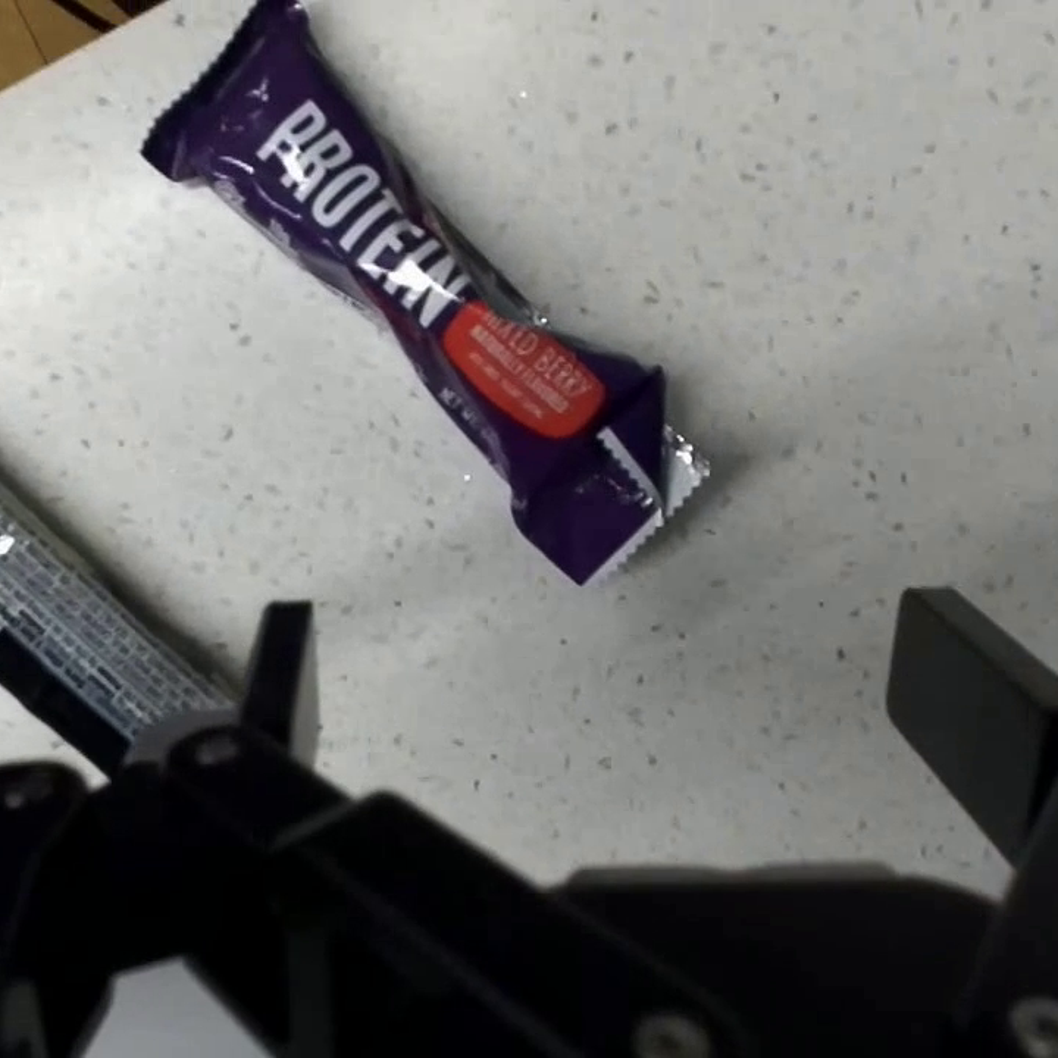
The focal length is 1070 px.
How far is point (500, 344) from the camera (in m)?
0.23
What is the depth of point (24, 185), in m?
0.26
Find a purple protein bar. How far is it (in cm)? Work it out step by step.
Position in the image: (396, 278)
Edge pixels: (209, 68), (665, 522)
Span in the image = √((665 - 209)² + (522 - 68)²) = 643 px
Real span ≈ 14.5 cm
Depth = focal length · real span / span in the image = 1070 · 14.5 / 643 = 24.1 cm
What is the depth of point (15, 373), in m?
0.27
